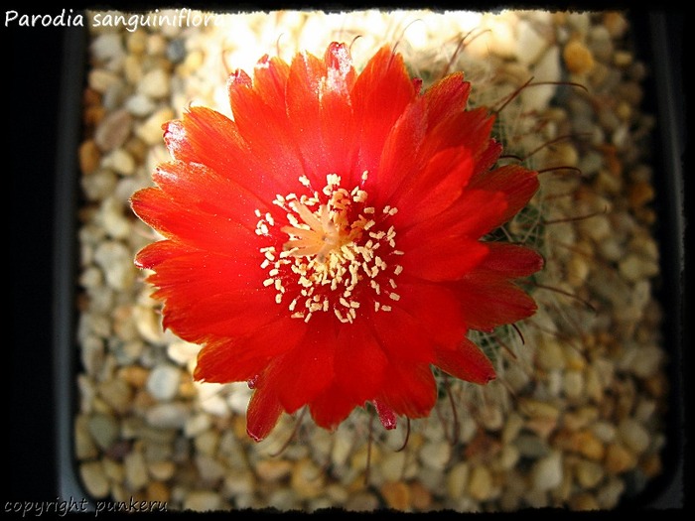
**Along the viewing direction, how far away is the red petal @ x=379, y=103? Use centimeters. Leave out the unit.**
9.7

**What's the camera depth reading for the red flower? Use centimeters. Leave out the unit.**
10.1

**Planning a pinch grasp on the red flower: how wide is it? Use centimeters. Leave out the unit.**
4.1

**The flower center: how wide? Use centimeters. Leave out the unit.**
1.6

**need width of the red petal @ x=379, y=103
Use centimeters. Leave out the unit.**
0.5

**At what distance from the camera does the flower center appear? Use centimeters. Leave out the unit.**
10.2

